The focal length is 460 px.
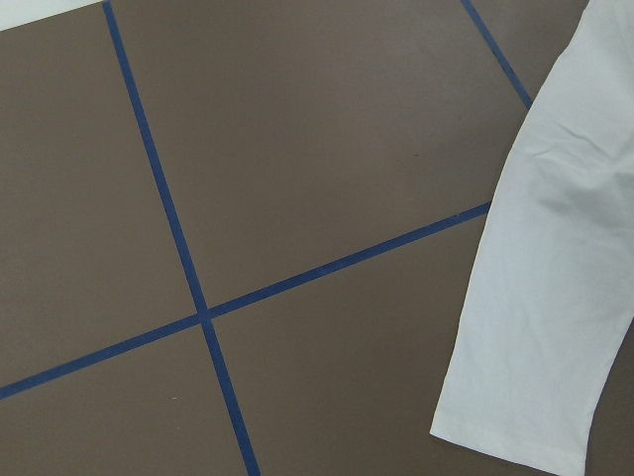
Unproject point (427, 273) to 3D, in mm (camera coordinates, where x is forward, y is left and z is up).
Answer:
(445, -106, -31)

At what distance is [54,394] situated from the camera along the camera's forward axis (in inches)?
16.02

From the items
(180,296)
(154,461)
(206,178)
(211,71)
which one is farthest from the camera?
(211,71)

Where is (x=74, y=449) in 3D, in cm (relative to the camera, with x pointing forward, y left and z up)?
(39.4, 20.8, -17.9)

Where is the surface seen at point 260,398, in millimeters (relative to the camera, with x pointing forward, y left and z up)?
(408, 51, -139)

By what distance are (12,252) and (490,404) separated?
47.1 cm

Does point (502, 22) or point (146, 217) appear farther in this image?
point (502, 22)

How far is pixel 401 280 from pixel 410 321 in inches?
1.58

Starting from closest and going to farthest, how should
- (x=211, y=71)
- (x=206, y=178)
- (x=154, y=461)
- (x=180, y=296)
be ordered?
(x=154, y=461), (x=180, y=296), (x=206, y=178), (x=211, y=71)

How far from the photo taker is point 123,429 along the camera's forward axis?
0.399 metres

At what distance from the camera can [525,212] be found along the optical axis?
1.524 feet

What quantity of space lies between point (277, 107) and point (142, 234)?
195 millimetres

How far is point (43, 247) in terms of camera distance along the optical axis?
0.448 meters

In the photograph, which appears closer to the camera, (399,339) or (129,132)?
(399,339)

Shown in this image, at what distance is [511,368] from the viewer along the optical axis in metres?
0.417

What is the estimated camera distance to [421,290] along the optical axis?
17.33 inches

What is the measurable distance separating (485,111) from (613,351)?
0.270 m

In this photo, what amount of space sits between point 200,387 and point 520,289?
311 mm

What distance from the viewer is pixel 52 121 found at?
49.1 centimetres

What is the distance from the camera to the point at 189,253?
0.448 metres

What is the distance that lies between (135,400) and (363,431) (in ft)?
0.663

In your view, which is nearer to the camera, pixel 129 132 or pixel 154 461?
pixel 154 461

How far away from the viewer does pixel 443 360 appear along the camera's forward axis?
421 millimetres
